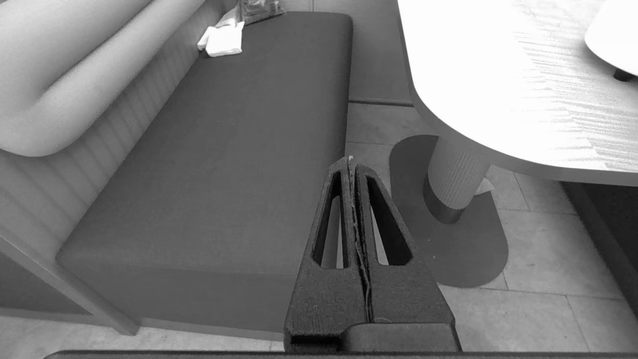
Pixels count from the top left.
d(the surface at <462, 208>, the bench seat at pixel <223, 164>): 881 millimetres.
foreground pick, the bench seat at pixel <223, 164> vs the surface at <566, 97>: The surface at <566, 97>.
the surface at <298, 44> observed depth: 1173 millimetres.
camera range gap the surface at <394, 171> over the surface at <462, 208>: 259 millimetres.
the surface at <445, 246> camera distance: 1214 millimetres.
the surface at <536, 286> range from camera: 1132 millimetres.
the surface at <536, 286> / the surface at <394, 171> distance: 672 millimetres.
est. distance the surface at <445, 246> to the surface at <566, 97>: 860 millimetres.
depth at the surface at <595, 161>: 353 millimetres.
